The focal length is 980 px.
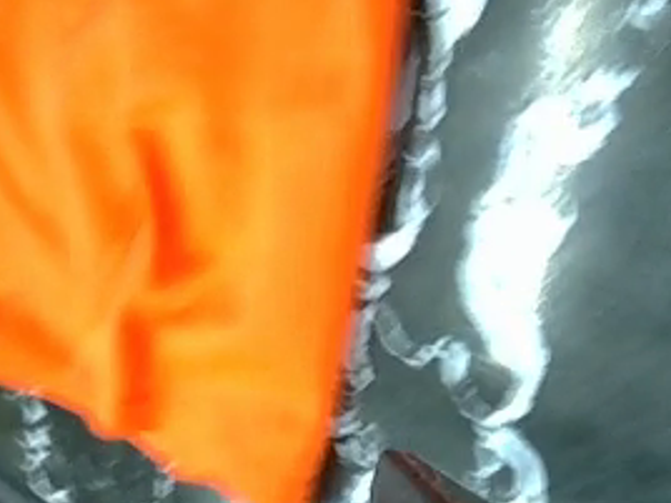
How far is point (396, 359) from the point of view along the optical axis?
0.295 m

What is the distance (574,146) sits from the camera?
247 mm

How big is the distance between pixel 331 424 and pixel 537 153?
0.110m

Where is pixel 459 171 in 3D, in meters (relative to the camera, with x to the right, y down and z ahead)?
(0.031, -0.020, 0.266)

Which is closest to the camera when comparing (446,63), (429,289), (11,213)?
(446,63)

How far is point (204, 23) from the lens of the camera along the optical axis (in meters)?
0.288

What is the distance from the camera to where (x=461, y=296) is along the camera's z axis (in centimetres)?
27.6

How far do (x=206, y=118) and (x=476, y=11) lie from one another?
8.7 centimetres

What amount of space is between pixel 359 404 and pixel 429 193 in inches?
2.91

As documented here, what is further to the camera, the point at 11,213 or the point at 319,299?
the point at 11,213

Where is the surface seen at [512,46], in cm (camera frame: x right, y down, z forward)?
(4.1, -4.8, 24.9)

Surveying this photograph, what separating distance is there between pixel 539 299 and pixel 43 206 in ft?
0.649

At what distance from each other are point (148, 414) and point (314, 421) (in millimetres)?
67

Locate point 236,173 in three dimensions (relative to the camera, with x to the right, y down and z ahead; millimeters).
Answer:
(-30, -23, 299)

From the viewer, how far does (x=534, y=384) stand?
0.270 meters

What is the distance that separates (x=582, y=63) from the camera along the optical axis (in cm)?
24.1

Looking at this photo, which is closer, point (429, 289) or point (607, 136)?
point (607, 136)

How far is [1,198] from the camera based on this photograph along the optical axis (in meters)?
0.382

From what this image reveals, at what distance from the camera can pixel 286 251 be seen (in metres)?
0.293

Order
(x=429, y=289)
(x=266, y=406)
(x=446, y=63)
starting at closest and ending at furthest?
(x=446, y=63), (x=429, y=289), (x=266, y=406)

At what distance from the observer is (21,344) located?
1.296 ft

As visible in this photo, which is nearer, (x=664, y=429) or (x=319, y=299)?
(x=664, y=429)

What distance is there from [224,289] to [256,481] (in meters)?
0.066
